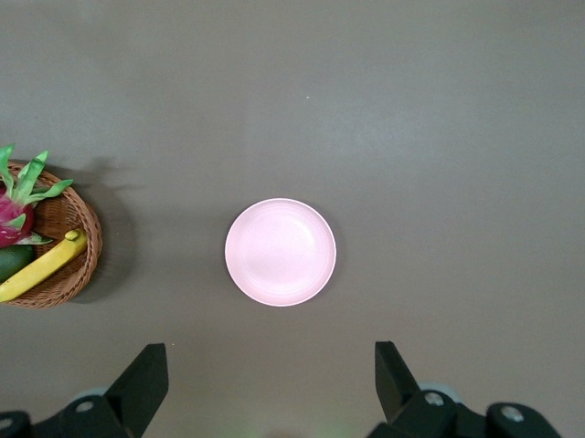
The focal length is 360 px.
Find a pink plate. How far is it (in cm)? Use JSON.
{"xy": [280, 253], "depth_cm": 64.3}
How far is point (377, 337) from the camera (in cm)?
67.4
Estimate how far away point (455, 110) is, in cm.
61.0
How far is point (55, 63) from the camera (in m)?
0.612
